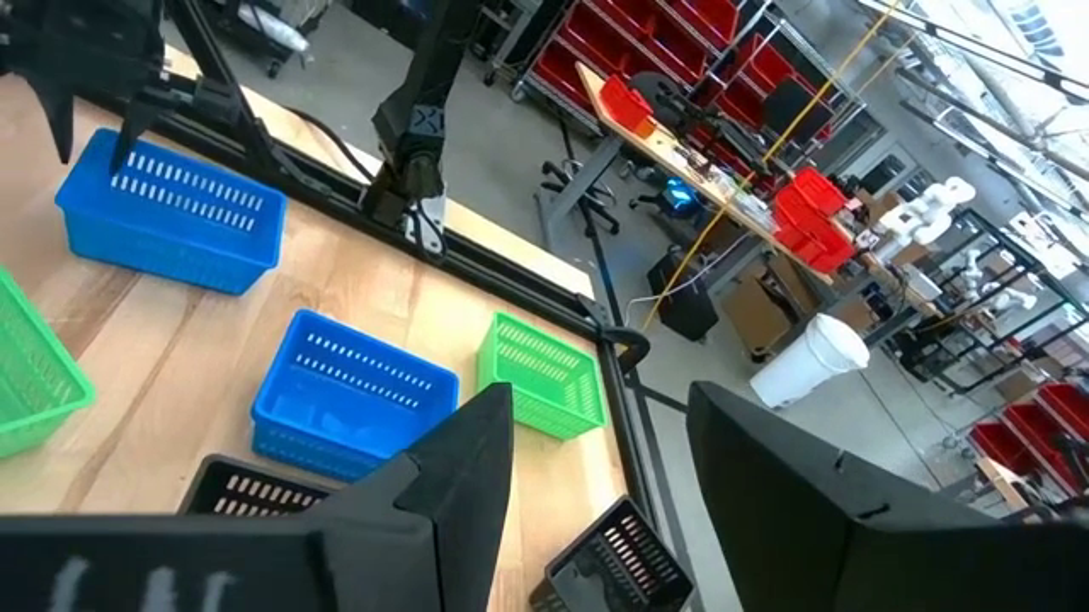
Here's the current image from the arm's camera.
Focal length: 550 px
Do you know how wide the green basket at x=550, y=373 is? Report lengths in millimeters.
154 mm.
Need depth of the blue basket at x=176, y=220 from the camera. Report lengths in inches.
19.9 in.
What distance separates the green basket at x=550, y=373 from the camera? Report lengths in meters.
0.673 m.
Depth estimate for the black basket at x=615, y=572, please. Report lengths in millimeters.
534 mm.
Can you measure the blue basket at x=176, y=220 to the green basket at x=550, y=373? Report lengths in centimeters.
42.0 cm.
